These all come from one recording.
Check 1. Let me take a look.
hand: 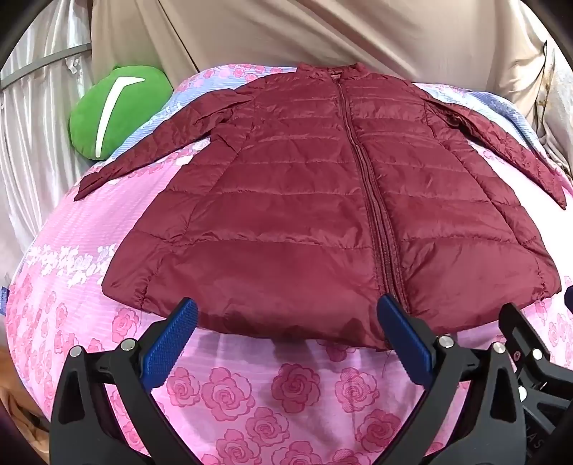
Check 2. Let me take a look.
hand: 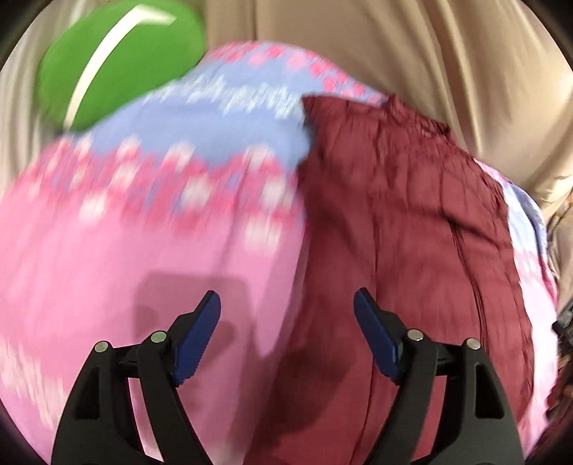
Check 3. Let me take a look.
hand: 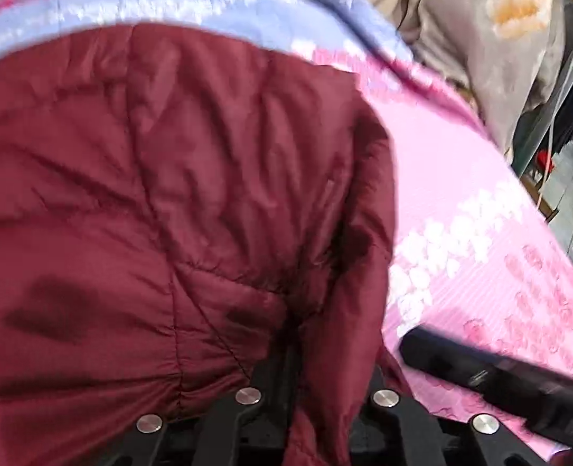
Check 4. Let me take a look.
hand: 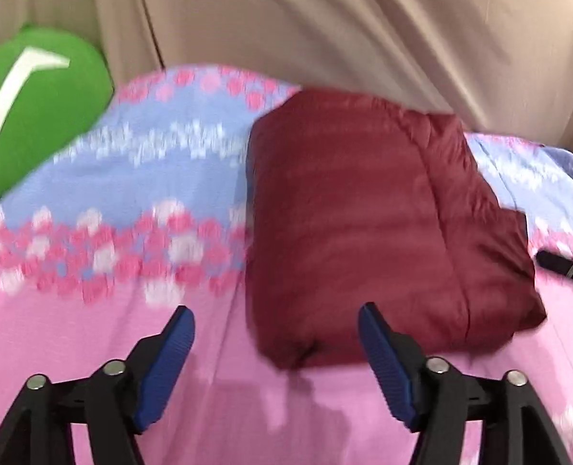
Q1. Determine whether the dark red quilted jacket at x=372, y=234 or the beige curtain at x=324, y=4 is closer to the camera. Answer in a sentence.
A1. Looking at the dark red quilted jacket at x=372, y=234 and the beige curtain at x=324, y=4, the camera sits closer to the dark red quilted jacket.

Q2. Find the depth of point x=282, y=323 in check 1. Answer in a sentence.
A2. Measured from the camera, point x=282, y=323 in check 1 is 11.8 cm away.

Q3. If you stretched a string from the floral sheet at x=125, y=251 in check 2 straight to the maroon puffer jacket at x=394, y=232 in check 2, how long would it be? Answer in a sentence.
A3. From the floral sheet at x=125, y=251 in check 2 to the maroon puffer jacket at x=394, y=232 in check 2 it is 27.7 cm.

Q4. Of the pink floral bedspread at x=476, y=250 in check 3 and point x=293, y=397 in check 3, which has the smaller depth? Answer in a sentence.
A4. Of the pink floral bedspread at x=476, y=250 in check 3 and point x=293, y=397 in check 3, nearest the camera position is point x=293, y=397 in check 3.

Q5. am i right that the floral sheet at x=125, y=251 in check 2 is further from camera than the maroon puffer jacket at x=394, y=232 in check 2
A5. no

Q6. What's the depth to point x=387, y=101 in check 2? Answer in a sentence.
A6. The distance between the lens and point x=387, y=101 in check 2 is 37.8 cm.

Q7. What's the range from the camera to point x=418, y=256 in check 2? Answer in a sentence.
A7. The depth of point x=418, y=256 in check 2 is 21.3 cm.

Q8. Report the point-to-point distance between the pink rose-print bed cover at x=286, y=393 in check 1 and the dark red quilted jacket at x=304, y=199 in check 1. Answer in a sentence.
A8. Measured in 3D, the distance from the pink rose-print bed cover at x=286, y=393 in check 1 to the dark red quilted jacket at x=304, y=199 in check 1 is 15.1 cm.

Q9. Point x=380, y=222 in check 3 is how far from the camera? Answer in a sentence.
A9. Seen from the camera, point x=380, y=222 in check 3 lies at a depth of 11.5 cm.

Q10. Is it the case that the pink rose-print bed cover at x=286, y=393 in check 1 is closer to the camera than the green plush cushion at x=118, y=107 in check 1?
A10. yes

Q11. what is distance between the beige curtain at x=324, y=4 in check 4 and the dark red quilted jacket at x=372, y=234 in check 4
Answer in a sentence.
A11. Between the beige curtain at x=324, y=4 in check 4 and the dark red quilted jacket at x=372, y=234 in check 4, the distance is 37.6 cm.

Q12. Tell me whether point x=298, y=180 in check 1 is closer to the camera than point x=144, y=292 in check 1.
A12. no

